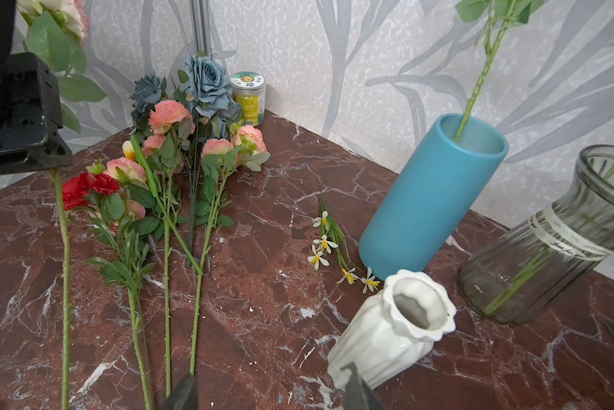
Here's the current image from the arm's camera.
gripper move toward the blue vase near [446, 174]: 7.0 in right, 0.5 in up, 8.3 in forward
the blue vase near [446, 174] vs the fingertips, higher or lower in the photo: Higher
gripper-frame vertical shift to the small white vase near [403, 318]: 1.9 in down
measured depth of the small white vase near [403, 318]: 7.5 in
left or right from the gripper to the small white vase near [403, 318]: Right
